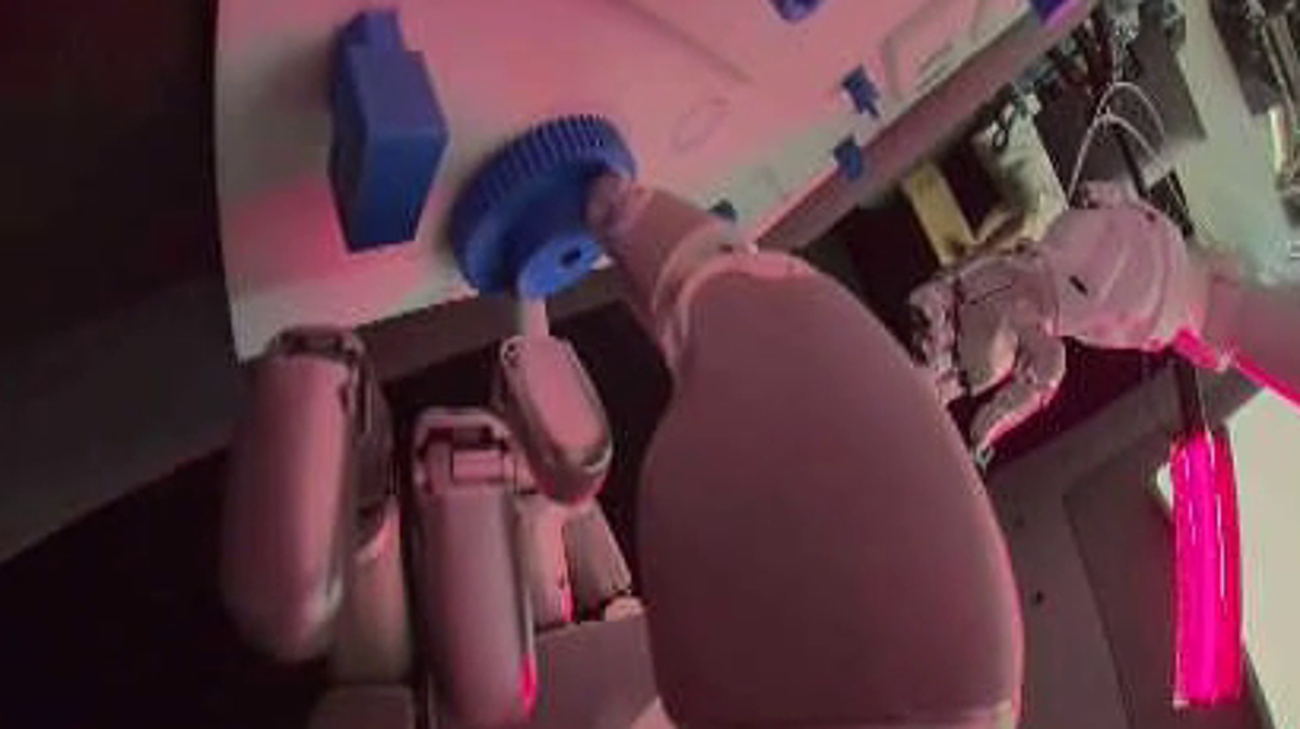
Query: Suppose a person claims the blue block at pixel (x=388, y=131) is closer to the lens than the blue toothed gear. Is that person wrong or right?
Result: right
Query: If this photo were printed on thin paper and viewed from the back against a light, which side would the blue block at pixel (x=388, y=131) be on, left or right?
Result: right
